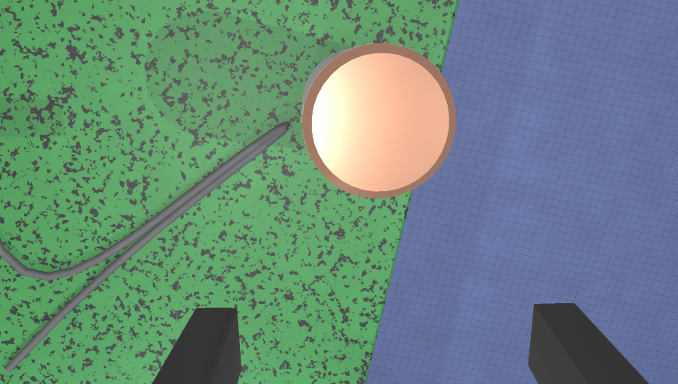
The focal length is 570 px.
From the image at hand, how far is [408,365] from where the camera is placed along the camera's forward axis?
1.13 metres

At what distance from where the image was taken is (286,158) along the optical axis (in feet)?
1.19

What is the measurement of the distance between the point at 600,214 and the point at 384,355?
49.8 centimetres

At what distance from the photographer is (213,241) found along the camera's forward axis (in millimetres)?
372

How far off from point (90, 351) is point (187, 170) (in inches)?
5.61

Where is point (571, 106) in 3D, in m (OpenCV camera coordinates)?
(0.422, -0.156, 1.035)

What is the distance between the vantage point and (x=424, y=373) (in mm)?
1139

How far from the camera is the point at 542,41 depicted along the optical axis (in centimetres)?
100.5

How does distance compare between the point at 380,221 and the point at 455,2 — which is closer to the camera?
the point at 455,2

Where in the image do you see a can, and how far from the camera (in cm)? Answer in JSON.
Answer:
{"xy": [377, 119], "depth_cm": 23.8}

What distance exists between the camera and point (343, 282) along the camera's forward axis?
383 mm

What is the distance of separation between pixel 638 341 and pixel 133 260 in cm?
110.7

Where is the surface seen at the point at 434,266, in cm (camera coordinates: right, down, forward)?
(18.3, 14.2, 108.9)

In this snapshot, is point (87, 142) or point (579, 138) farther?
point (579, 138)

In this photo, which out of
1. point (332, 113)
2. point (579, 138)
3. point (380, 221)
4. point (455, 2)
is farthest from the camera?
point (579, 138)

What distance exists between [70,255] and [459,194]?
79.9cm

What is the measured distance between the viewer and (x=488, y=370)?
45.13 inches

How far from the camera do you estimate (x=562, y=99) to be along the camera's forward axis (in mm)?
1031
